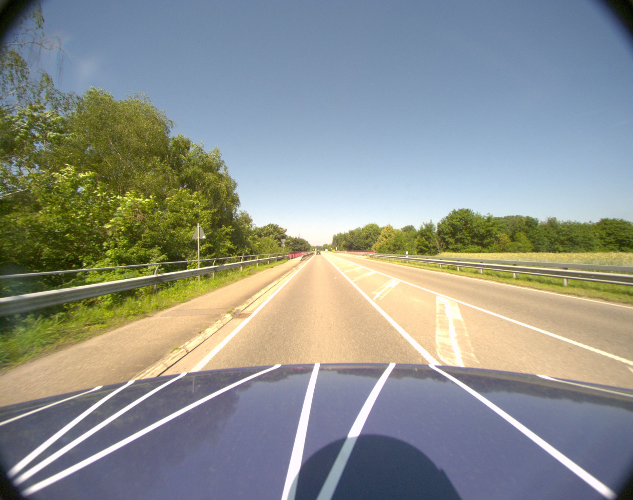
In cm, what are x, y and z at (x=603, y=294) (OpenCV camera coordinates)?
(856, 125, 666)

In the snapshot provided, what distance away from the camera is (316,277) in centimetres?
1348

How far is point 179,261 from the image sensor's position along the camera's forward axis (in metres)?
11.0

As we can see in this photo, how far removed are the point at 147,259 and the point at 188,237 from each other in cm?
268

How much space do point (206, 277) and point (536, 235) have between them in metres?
63.5

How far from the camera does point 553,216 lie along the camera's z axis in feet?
169

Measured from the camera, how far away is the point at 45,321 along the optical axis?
15.0 ft

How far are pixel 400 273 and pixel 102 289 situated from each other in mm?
14223

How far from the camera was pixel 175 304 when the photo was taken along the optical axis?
6.66 m

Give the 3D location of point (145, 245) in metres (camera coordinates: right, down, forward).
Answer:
(-7.75, -0.31, 10.02)

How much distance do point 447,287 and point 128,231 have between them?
1284cm

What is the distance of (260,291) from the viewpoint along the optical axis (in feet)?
28.9

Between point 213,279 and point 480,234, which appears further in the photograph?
point 480,234

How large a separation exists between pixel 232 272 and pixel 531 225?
62792mm

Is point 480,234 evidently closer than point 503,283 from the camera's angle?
No

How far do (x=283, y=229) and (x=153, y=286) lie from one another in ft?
115

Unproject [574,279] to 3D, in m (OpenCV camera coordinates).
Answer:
(8.40, 0.90, 7.28)

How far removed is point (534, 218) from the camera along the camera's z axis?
48020 mm

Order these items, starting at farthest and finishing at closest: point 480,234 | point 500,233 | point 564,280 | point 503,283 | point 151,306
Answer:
point 500,233, point 480,234, point 503,283, point 564,280, point 151,306

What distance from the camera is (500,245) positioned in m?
45.7

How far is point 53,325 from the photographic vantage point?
4475mm

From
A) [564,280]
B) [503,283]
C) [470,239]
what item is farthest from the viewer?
[470,239]

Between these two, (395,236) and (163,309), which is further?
(395,236)
